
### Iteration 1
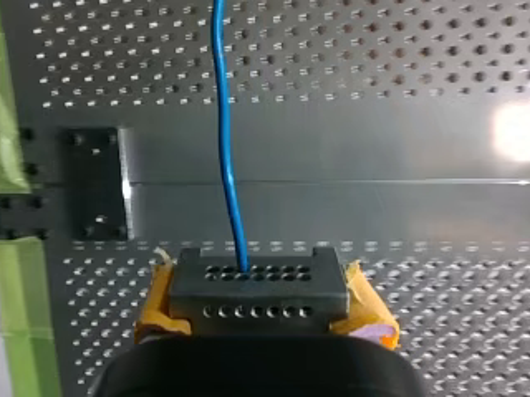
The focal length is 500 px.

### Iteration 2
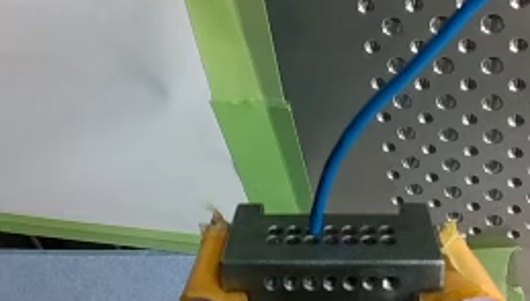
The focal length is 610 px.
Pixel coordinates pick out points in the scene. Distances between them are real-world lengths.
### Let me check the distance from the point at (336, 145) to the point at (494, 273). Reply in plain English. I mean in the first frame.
Taking depth into account, the point at (336, 145) and the point at (494, 273) are 17.0 cm apart.

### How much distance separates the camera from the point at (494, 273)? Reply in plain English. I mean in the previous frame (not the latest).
From where the picture was taken, the point at (494, 273) is about 42.0 cm away.

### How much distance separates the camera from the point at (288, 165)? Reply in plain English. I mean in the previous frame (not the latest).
Relative to the camera, the point at (288, 165) sits at a depth of 41.6 cm.

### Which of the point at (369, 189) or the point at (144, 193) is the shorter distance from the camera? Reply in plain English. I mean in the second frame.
Out of the point at (369, 189) and the point at (144, 193), closest to the camera is the point at (369, 189).

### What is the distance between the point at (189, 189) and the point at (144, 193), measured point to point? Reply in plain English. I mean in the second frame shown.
Measured point to point, the point at (189, 189) and the point at (144, 193) are 4.0 cm apart.

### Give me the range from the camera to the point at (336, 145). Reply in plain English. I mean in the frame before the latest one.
The point at (336, 145) sits 41.0 cm from the camera.

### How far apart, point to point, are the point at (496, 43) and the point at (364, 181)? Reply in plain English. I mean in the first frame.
From the point at (496, 43) to the point at (364, 181) it is 14.0 cm.

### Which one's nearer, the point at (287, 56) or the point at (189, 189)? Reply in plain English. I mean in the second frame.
Measured from the camera, the closer of the point at (287, 56) and the point at (189, 189) is the point at (287, 56).

